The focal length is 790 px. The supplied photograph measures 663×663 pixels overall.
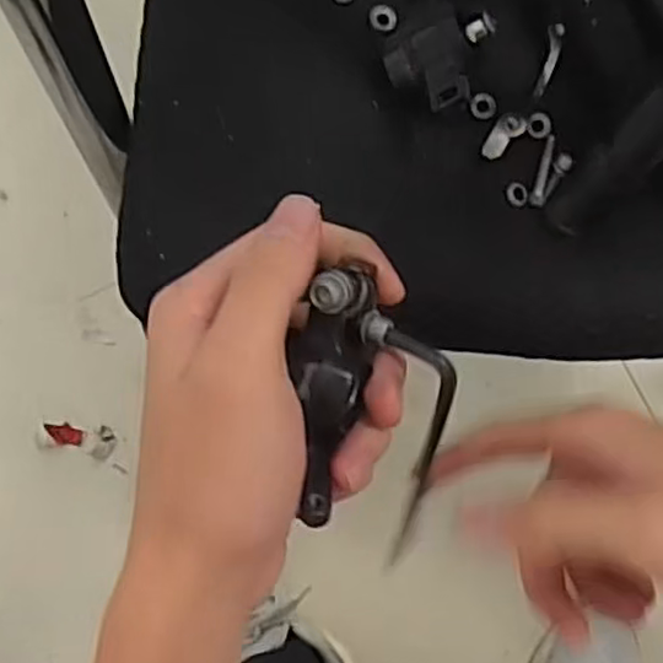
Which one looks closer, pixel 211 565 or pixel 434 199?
pixel 211 565

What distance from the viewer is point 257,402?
21.0 cm

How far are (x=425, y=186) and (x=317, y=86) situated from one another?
0.218 ft

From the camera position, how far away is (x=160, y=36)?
1.227ft

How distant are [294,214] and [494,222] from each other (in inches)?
6.16

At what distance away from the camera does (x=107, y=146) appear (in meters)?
0.386

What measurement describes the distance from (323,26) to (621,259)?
0.175 metres

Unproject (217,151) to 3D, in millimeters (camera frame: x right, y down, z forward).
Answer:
(-49, -79, 355)

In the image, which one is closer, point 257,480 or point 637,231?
point 257,480

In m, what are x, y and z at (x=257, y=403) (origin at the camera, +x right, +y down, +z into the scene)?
(-0.019, 0.019, 0.210)

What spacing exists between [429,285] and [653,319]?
0.108m

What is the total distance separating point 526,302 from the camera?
369 mm

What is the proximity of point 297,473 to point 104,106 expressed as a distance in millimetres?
212

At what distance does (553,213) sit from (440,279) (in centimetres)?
6.2

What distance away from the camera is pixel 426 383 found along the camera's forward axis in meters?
0.771

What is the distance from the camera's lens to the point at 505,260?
1.207 feet

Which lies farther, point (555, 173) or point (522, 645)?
point (522, 645)

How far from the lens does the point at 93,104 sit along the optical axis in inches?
13.93

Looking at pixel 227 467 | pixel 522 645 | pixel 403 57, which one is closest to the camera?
pixel 227 467

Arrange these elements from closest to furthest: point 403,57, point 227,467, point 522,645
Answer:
point 227,467 → point 403,57 → point 522,645

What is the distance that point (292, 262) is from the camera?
0.748ft

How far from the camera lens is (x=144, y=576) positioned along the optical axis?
0.223m

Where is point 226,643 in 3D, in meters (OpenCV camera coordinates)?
(-0.030, 0.090, 0.231)
